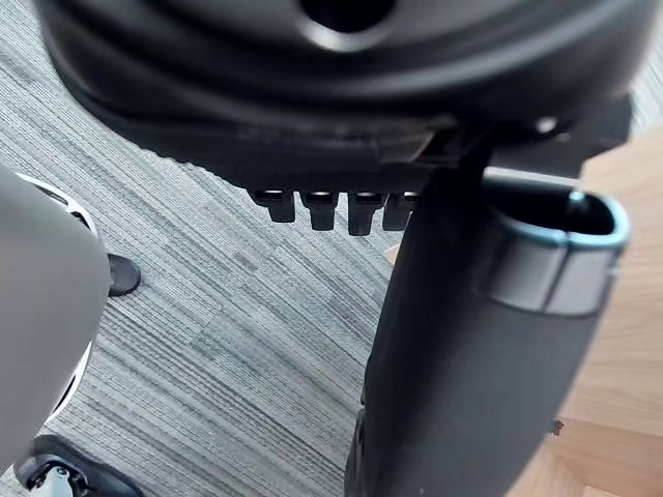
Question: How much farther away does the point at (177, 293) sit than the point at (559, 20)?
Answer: 50cm

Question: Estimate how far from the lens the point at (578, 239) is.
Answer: 4cm

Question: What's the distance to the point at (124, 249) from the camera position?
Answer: 51cm

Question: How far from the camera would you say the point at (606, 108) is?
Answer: 4cm

